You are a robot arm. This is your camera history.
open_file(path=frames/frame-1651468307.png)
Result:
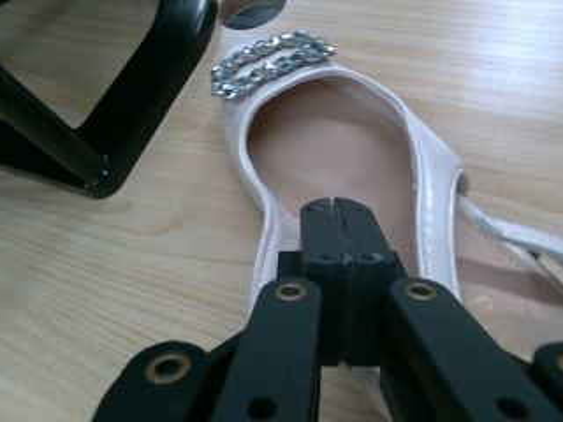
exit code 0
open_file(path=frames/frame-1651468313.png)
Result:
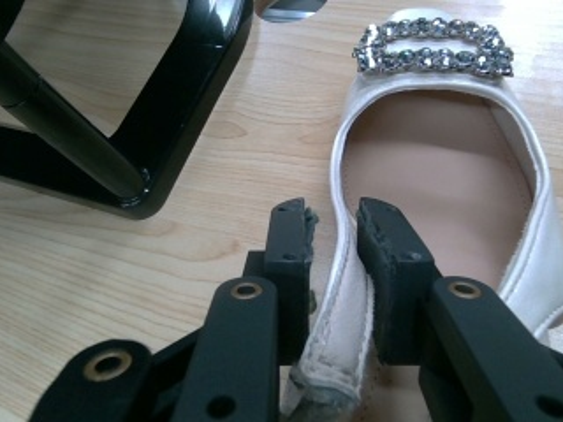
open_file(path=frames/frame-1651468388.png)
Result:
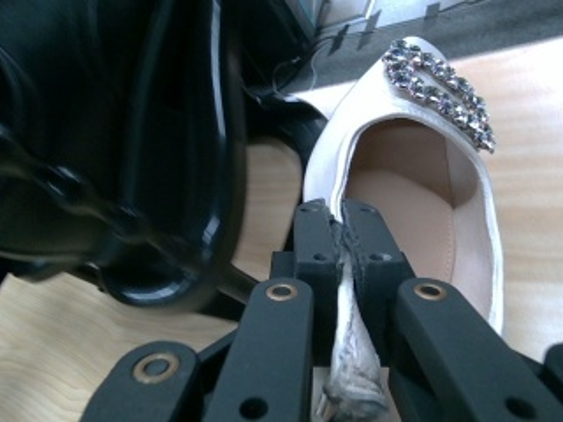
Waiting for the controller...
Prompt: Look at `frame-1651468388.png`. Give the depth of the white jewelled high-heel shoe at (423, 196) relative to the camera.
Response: About 18 cm.

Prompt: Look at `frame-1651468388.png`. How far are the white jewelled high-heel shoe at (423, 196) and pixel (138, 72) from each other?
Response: ~15 cm

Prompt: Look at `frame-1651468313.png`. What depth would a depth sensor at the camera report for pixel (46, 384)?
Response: Its depth is about 16 cm.

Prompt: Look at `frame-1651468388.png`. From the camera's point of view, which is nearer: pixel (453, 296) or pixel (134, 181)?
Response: Going with pixel (453, 296).

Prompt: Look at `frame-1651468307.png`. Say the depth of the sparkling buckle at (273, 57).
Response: Close to 18 cm.

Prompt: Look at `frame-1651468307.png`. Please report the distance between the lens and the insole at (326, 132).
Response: Somewhere near 19 cm.

